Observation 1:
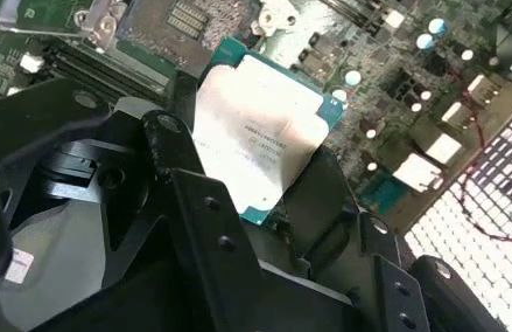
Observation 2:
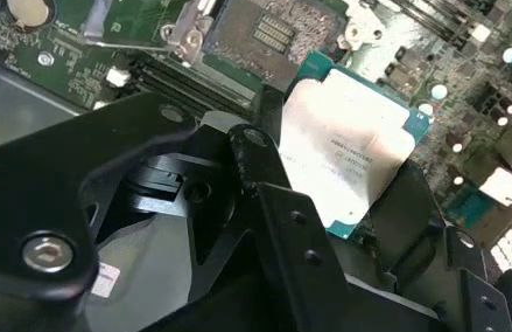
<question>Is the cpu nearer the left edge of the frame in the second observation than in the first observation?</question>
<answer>no</answer>
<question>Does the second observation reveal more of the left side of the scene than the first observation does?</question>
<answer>yes</answer>
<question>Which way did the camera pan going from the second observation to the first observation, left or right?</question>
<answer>right</answer>
